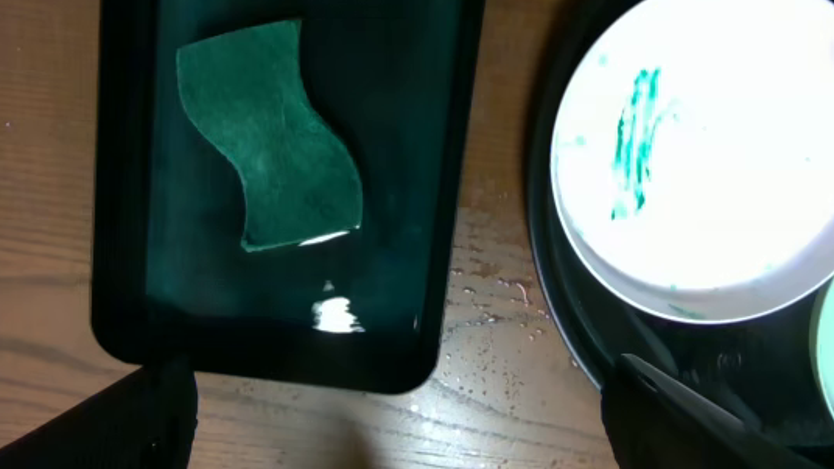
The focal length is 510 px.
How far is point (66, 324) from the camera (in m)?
0.308
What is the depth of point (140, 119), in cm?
29.1
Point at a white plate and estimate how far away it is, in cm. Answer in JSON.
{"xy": [719, 193], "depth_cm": 29.0}
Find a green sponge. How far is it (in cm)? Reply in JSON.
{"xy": [246, 105], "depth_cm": 26.5}
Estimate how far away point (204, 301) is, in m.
0.308
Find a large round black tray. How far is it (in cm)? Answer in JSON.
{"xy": [744, 365], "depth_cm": 30.5}
